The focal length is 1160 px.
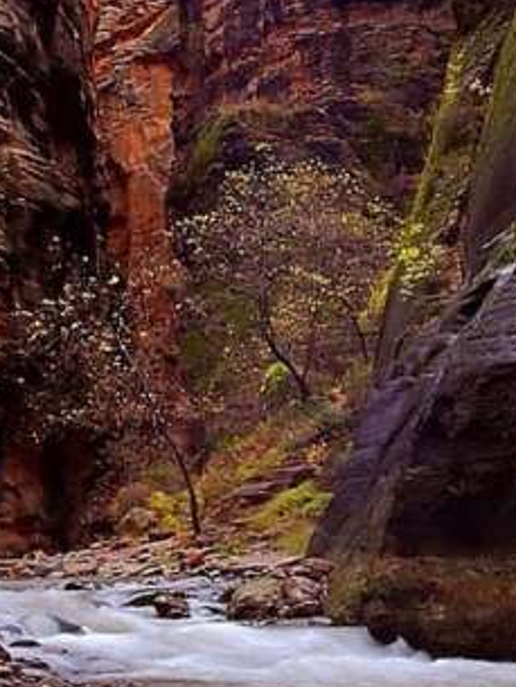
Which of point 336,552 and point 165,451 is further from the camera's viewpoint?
point 165,451

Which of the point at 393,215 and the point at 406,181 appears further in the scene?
the point at 406,181

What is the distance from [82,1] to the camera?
127 feet

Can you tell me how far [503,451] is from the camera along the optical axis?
847 cm

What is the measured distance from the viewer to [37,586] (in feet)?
50.5

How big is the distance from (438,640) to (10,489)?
22.9 meters

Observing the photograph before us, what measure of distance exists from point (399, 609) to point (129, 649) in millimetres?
2234

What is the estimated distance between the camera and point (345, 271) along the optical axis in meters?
25.4

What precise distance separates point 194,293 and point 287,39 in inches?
380

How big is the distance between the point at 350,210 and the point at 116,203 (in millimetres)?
22050

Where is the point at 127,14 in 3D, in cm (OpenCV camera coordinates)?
(-605, -1530, 5503)

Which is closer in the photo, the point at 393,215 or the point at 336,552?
the point at 336,552

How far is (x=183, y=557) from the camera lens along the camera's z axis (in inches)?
761

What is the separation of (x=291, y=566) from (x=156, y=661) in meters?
5.11

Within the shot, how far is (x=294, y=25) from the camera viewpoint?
125 feet

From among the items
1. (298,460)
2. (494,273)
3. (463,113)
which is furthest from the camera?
(298,460)

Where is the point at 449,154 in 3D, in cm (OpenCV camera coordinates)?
(319, -314, 1924)

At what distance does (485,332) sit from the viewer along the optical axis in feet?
30.1

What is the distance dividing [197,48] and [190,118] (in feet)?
8.37

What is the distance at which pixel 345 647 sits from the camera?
30.3 feet

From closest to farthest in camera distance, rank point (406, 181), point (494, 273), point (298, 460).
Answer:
point (494, 273) < point (298, 460) < point (406, 181)

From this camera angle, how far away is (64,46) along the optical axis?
3510cm

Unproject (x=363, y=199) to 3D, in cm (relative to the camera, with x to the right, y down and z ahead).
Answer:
(266, -360, 2906)
